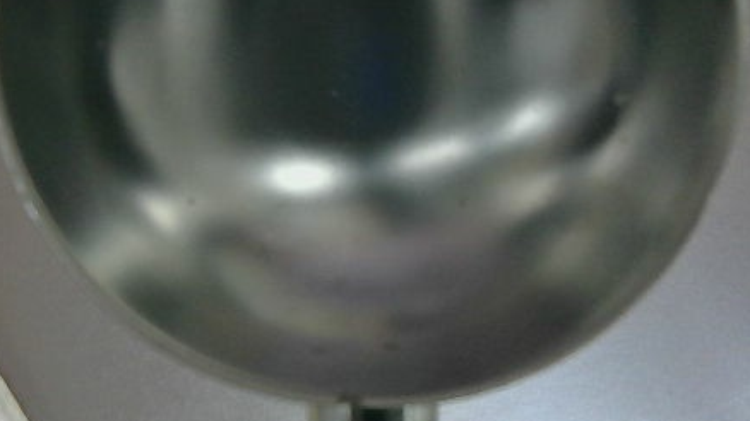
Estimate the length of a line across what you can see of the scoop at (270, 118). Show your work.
Physical size ≈ 12.8 cm
Opposite edges: (0, 118), (730, 118)
Size in the image = 730 − 0 = 730 px
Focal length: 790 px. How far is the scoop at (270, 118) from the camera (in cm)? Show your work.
Depth = focal length × physical size ÷ size in the image = 790 × 12.8 ÷ 730 = 13.9 cm
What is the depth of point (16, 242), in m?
0.28
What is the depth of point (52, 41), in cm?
12.6
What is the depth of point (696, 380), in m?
0.38
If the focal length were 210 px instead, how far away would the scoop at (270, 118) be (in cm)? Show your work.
Depth = focal length × physical size ÷ size in the image = 210 × 12.8 ÷ 730 = 3.7 cm
